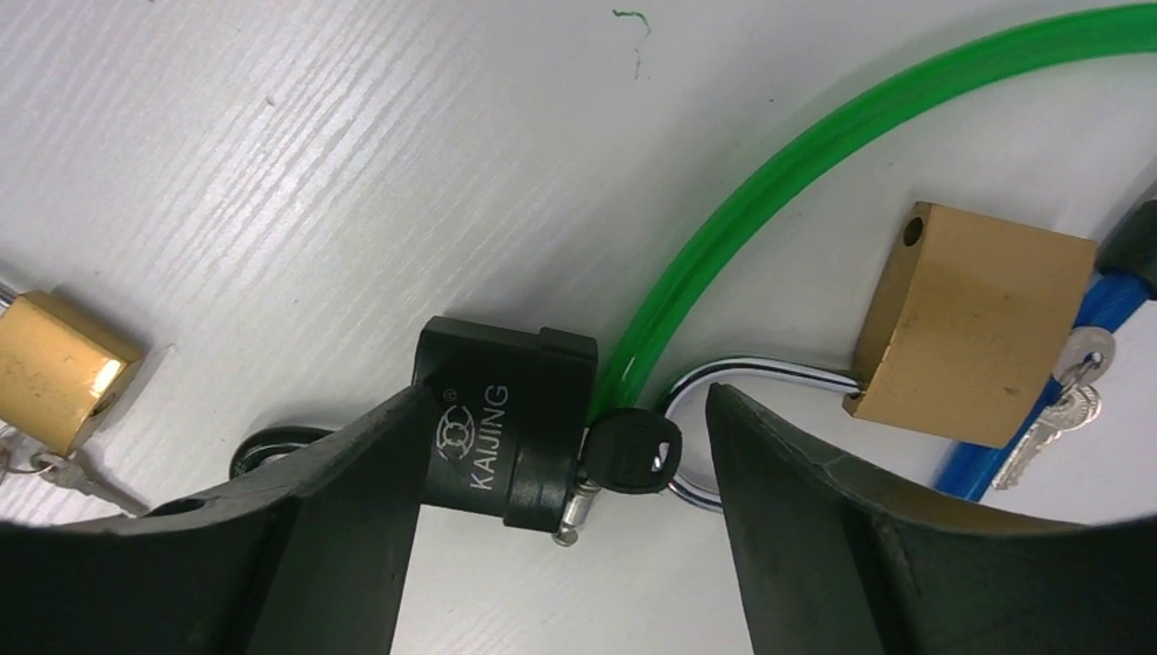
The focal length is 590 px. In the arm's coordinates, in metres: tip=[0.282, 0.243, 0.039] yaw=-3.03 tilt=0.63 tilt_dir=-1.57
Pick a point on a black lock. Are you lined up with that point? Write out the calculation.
Black lock: pixel (508, 378)
Going straight down, the gripper lands at: (567, 387)
Gap right in the image ≈ -0.016 m
Gap up in the image ≈ 0.003 m
Image right, in the arm's axes = (cos(yaw), sin(yaw)) = (cos(-3.03), sin(-3.03)) = (-0.994, -0.111)
Image up, in the arm's axes = (-sin(yaw), cos(yaw)) = (0.111, -0.994)
Move = gap right × image right + gap up × image up = -0.016 × (-0.994, -0.111) + 0.003 × (0.111, -0.994) = (0.016, -0.001) m
Target = tip + move = (0.282, 0.243) + (0.016, -0.001) = (0.298, 0.242) m
Length of the move = √(0.016² + (-0.001)²) = 0.016 m
Lined up (within 0.02 m)? 0.016 < 0.02, so yes
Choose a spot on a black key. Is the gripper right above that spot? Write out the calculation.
Black key: pixel (632, 446)
Going straight down, the gripper lands at: (567, 387)
Gap right in the image ≈ 0.018 m
Gap up in the image ≈ -0.019 m
Image right, in the arm's axes = (cos(yaw), sin(yaw)) = (cos(-3.03), sin(-3.03)) = (-0.994, -0.111)
Image up, in the arm's axes = (-sin(yaw), cos(yaw)) = (0.111, -0.994)
Move = gap right × image right + gap up × image up = 0.018 × (-0.994, -0.111) + (-0.019) × (0.111, -0.994) = (-0.020, 0.017) m
Target = tip + move = (0.282, 0.243) + (-0.020, 0.017) = (0.262, 0.260) m
Length of the move = √((-0.020)² + 0.017²) = 0.026 m
Lined up (within 0.02 m)? 0.026 ≥ 0.02, so no
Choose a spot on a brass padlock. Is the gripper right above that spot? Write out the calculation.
Brass padlock: pixel (70, 365)
Going straight down, the gripper lands at: (567, 387)
Gap right in the image ≈ -0.133 m
Gap up in the image ≈ 0.005 m
Image right, in the arm's axes = (cos(yaw), sin(yaw)) = (cos(-3.03), sin(-3.03)) = (-0.994, -0.111)
Image up, in the arm's axes = (-sin(yaw), cos(yaw)) = (0.111, -0.994)
Move = gap right × image right + gap up × image up = -0.133 × (-0.994, -0.111) + 0.005 × (0.111, -0.994) = (0.133, 0.010) m
Target = tip + move = (0.282, 0.243) + (0.133, 0.010) = (0.415, 0.253) m
Length of the move = √(0.133² + 0.010²) = 0.133 m
Lined up (within 0.02 m)? 0.133 ≥ 0.02, so no
